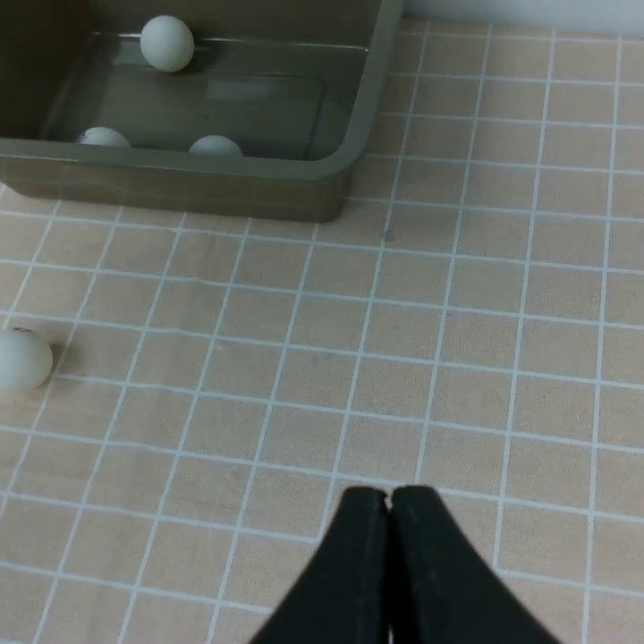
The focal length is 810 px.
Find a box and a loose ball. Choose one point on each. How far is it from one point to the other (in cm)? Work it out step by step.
Box: pixel (156, 169), depth ≈ 47.8 cm
Loose ball: pixel (17, 360), depth ≈ 49.4 cm
Difference across the image ≈ 14.3 cm
Depth difference = 49.4 - 47.8 = 1.6 cm
Total distance = √(difference across the image² + depth difference²) = √(14.3² + 1.6²) = 14.4 cm
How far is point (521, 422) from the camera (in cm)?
47.2
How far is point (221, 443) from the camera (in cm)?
48.7
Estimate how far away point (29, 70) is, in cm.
60.8
